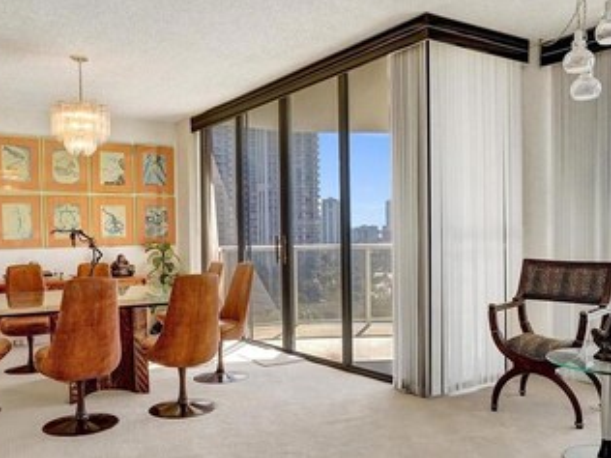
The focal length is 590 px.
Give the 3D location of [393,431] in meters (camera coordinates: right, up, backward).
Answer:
(0.53, -1.22, -3.50)

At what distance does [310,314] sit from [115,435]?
2589 mm

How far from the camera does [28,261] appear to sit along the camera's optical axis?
6691 mm

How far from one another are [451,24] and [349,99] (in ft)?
3.85

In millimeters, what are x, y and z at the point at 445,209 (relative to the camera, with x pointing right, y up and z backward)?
(1032, 139, -4328)

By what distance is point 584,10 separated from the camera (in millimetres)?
4005

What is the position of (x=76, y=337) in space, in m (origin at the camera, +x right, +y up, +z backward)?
(-1.35, -0.64, -3.48)

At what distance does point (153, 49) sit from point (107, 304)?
2230mm

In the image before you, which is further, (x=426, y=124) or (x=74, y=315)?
(x=426, y=124)

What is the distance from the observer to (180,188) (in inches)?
305

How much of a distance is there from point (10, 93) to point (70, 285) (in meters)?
3.64

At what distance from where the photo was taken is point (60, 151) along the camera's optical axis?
691cm

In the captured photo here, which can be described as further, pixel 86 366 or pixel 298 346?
pixel 298 346

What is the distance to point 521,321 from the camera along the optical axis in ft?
13.8

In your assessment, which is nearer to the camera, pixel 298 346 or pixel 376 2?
pixel 376 2

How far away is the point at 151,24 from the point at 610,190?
350cm

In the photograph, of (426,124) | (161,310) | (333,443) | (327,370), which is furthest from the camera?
(161,310)

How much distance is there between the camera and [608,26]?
306cm

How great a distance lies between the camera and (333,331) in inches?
222

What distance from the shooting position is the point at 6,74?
17.7 ft

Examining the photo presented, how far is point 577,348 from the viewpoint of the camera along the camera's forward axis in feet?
11.3

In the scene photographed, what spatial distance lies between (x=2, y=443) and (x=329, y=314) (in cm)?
295

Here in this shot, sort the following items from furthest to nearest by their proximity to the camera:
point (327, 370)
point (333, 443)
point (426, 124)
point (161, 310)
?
point (161, 310) > point (327, 370) > point (426, 124) > point (333, 443)
